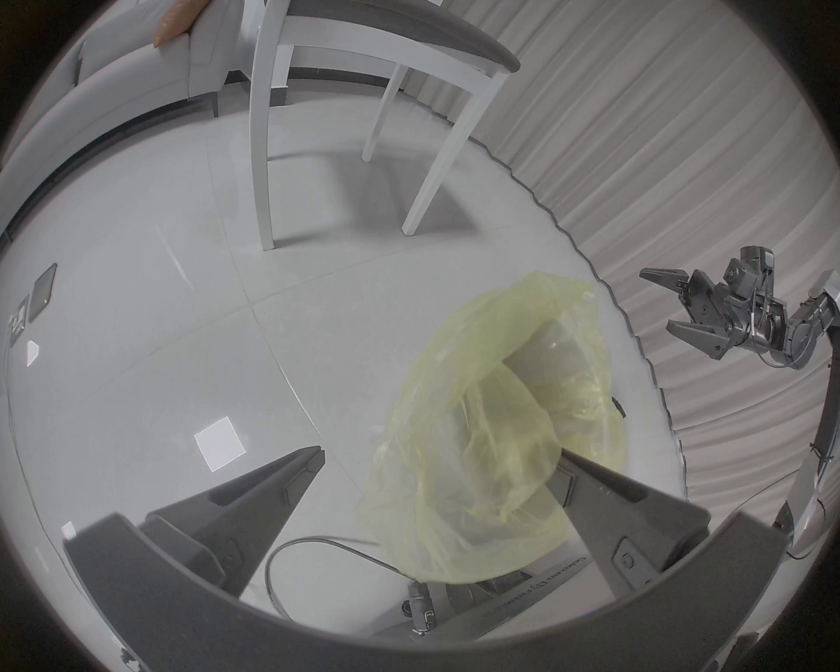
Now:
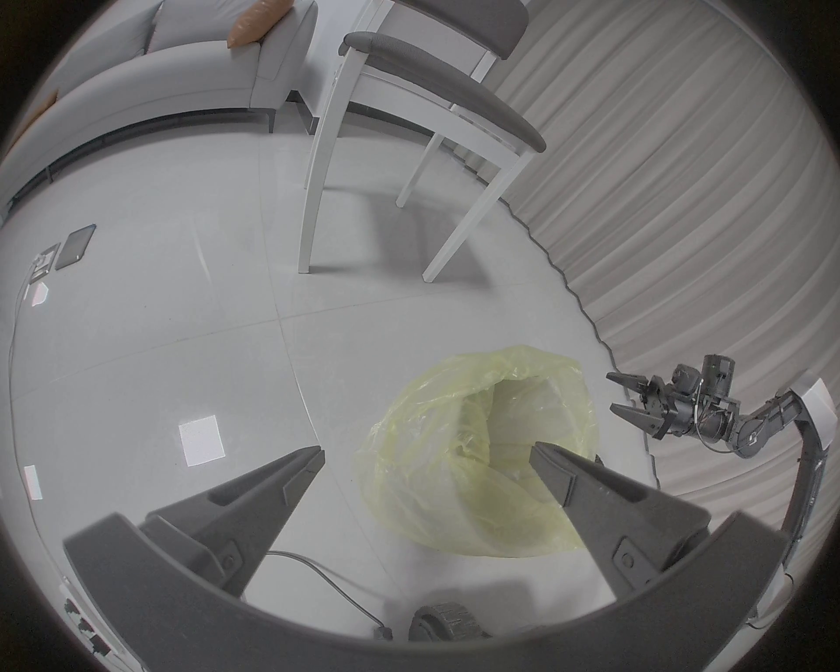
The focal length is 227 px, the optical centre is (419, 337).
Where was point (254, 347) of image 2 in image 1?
[229, 340]
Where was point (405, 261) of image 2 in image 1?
[380, 217]
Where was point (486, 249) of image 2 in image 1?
[468, 194]
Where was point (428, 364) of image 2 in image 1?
[421, 323]
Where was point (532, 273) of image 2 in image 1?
[520, 214]
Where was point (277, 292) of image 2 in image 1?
[244, 276]
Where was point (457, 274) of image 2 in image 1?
[439, 222]
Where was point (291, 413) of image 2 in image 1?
[281, 402]
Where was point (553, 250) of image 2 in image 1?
[538, 189]
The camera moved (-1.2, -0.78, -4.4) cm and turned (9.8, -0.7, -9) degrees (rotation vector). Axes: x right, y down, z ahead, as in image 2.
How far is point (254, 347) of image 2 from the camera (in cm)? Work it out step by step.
In image 1: (229, 340)
Lens distortion: too large to triangulate
Depth ≈ 34.7 cm
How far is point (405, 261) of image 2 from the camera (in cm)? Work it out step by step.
In image 1: (380, 217)
Lens distortion: too large to triangulate
Depth ≈ 63.6 cm
